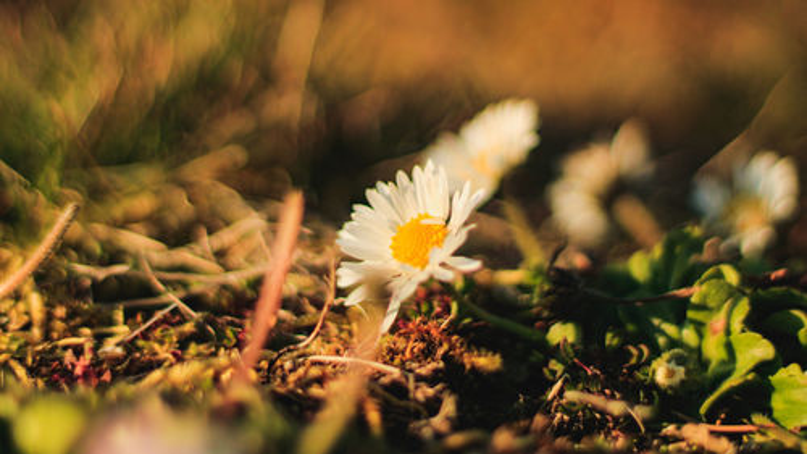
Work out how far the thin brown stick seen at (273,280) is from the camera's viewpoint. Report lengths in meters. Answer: 0.097
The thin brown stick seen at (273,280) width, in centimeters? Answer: 0.2
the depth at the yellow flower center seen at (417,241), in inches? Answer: 4.1
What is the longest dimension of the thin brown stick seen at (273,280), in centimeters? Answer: 2.5
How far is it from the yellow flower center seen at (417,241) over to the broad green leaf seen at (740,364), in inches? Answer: 1.8
